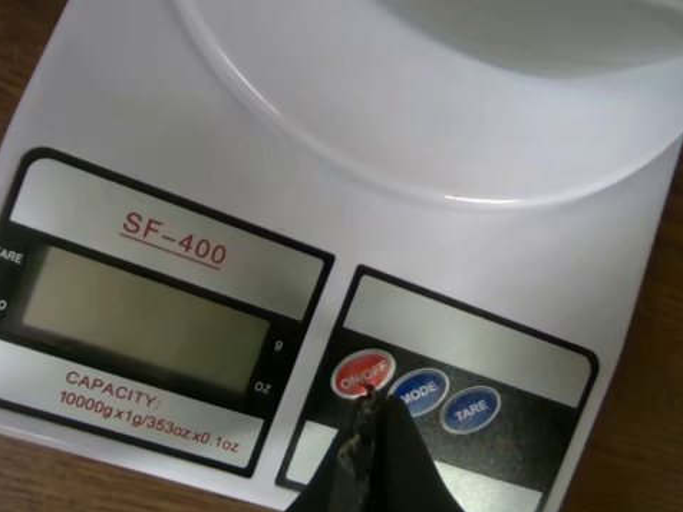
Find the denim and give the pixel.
I don't see the denim anywhere in the frame.
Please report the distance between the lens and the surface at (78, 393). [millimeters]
Approx. 109mm
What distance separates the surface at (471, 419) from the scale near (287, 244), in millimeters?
Approx. 63mm
